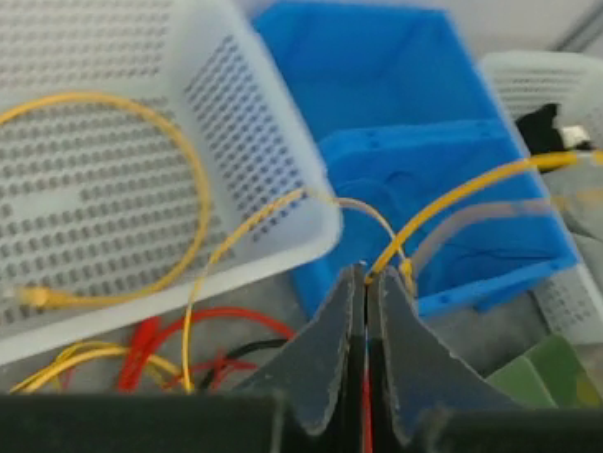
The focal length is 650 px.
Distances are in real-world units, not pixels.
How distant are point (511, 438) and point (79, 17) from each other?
1.788ft

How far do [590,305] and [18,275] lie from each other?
1.589 feet

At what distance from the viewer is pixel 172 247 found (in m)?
0.539

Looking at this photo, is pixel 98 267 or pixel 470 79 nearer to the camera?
pixel 98 267

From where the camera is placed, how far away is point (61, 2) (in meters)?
0.498

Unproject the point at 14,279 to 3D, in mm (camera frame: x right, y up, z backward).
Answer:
(-201, -37, -480)

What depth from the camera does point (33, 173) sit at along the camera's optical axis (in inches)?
20.52

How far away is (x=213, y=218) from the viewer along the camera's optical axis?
567 millimetres

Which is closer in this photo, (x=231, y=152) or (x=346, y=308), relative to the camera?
(x=346, y=308)

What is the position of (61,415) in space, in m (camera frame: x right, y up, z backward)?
(-0.012, -0.010, -0.035)

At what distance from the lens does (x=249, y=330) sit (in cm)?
53.9

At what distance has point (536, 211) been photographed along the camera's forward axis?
597 millimetres

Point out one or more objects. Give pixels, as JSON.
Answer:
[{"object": "thin yellow cable", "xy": [468, 186]}]

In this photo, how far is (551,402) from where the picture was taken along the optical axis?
62.9cm

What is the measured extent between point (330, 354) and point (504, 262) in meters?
0.573

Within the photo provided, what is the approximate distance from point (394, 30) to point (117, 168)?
0.312m

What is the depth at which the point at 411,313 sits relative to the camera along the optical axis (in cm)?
10.8

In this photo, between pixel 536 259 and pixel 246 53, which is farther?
pixel 536 259
